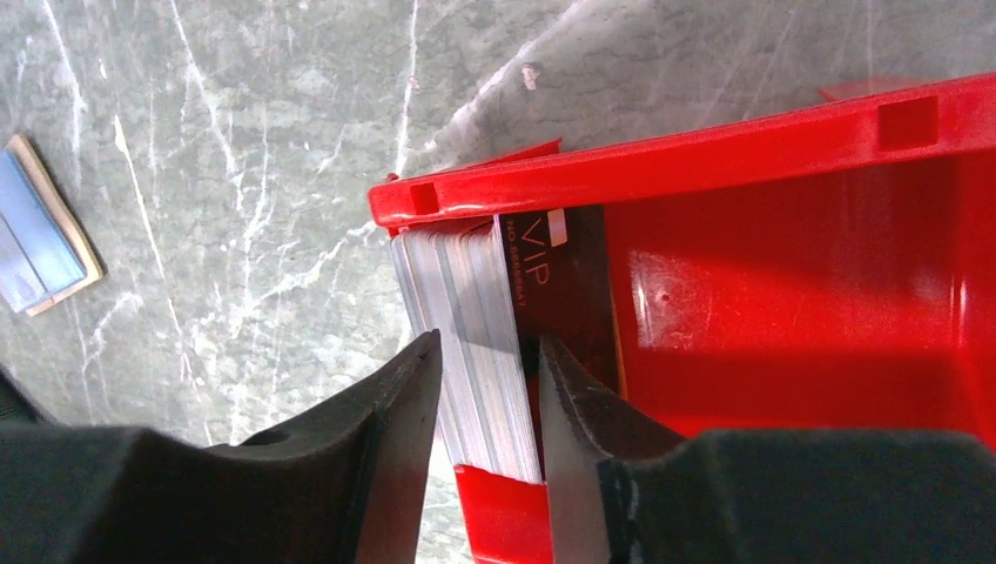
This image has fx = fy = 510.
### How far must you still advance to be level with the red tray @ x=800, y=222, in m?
Something like 0.029 metres.

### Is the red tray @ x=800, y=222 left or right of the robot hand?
Right, as far as I can tell.

